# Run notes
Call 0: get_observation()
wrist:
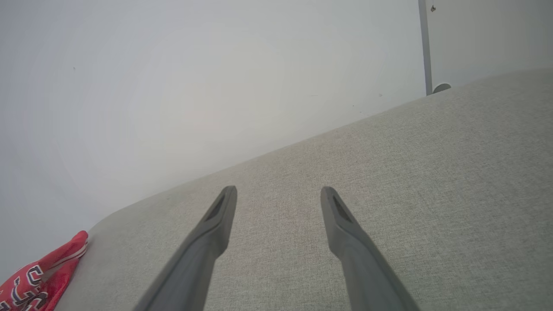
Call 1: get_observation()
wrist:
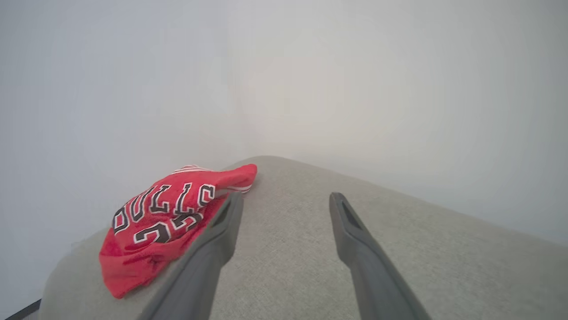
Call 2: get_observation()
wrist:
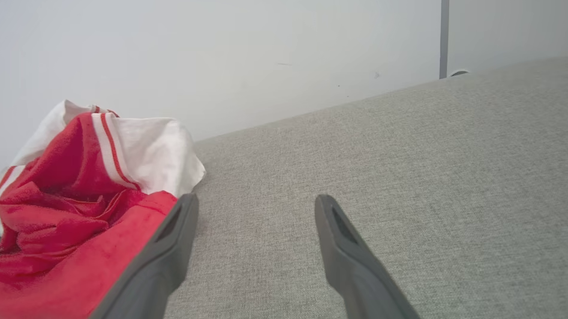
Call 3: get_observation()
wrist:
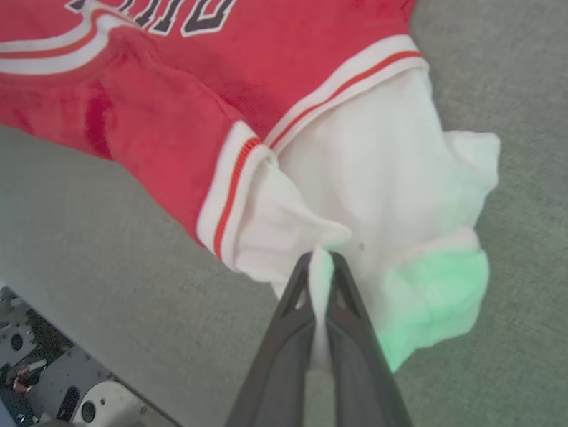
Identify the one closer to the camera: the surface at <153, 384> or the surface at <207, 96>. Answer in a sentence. The surface at <207, 96> is closest.
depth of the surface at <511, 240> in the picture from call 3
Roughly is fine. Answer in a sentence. I'd say 13 centimeters.
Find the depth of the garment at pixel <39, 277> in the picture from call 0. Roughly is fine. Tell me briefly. 34 centimeters.
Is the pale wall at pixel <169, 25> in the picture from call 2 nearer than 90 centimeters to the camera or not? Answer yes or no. Yes
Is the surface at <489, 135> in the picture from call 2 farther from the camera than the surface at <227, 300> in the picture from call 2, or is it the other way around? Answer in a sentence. That would be the surface at <489, 135> in the picture from call 2.
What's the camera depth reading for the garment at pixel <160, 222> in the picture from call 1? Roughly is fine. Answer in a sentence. The depth is 30 centimeters.
